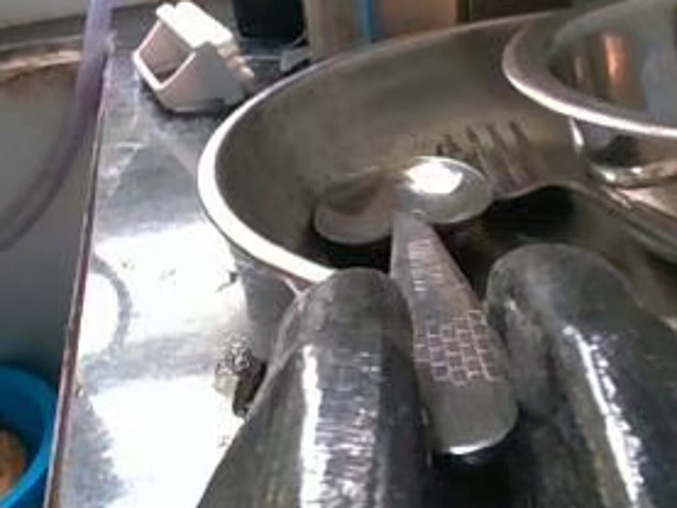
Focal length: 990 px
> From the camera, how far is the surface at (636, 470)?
6.3 cm.
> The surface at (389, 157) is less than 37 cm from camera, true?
Yes.
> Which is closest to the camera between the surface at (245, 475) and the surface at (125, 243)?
The surface at (245, 475).
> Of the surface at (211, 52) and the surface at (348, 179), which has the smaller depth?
The surface at (348, 179).
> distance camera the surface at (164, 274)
23.8 cm.
